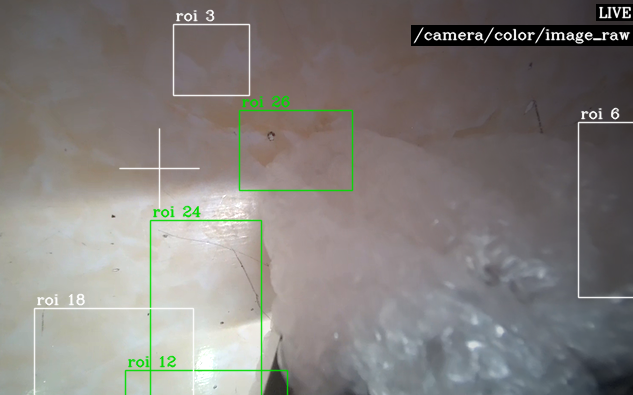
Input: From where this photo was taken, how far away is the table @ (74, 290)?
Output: Around 13.0 centimetres
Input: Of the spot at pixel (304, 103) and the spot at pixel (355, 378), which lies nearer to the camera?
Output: The spot at pixel (355, 378)
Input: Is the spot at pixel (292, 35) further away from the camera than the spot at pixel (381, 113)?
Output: Nope
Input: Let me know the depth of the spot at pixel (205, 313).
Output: Around 15.4 centimetres
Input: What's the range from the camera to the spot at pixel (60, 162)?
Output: Around 10.8 centimetres
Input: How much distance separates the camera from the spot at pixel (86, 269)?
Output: Around 12.7 centimetres
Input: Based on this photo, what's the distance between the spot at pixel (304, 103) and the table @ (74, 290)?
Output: Around 13.2 centimetres
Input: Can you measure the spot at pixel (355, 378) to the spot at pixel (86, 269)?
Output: Around 12.7 centimetres
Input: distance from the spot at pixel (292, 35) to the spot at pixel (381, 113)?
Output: Around 5.2 centimetres
